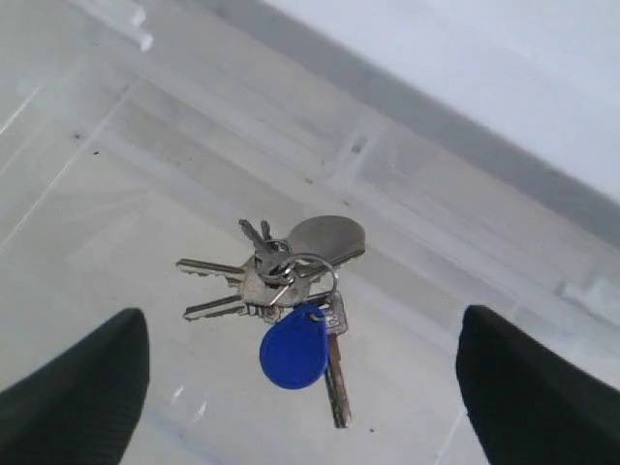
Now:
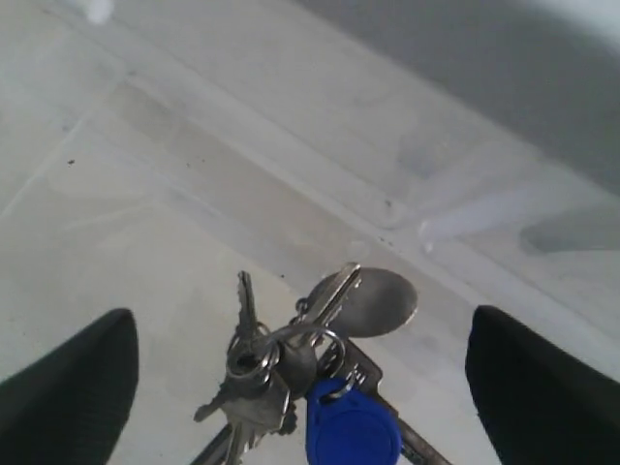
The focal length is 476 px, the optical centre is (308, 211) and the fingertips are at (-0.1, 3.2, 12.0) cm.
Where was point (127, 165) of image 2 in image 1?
[130, 165]
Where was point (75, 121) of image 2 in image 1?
[88, 132]
